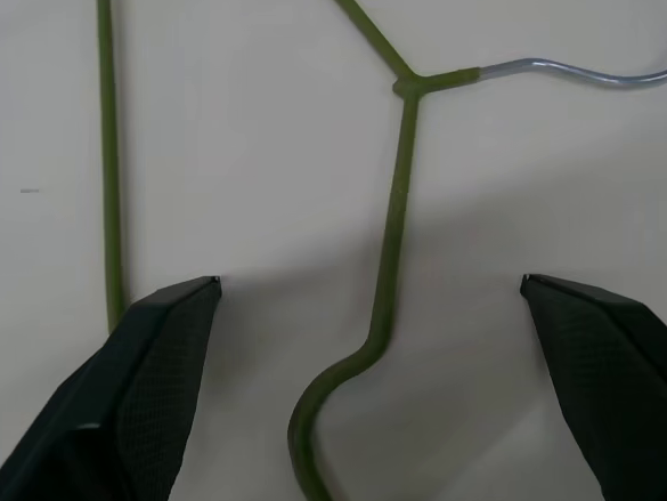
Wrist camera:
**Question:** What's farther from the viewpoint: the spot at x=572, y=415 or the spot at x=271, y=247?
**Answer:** The spot at x=271, y=247

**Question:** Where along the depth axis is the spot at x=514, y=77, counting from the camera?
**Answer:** ~12.6 cm

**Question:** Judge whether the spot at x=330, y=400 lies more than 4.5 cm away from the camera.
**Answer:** Yep

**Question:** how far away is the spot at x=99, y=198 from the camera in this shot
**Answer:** ~11.2 cm

